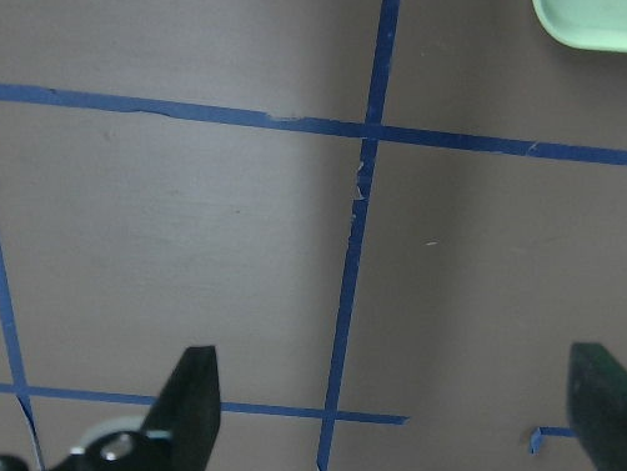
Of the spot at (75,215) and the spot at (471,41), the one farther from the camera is the spot at (75,215).
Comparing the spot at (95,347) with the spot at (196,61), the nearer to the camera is the spot at (196,61).
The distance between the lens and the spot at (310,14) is 31.9 cm.
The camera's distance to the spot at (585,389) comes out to 13.1 cm.
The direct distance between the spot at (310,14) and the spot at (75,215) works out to 19.7 cm.
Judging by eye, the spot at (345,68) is 33.2 cm from the camera.
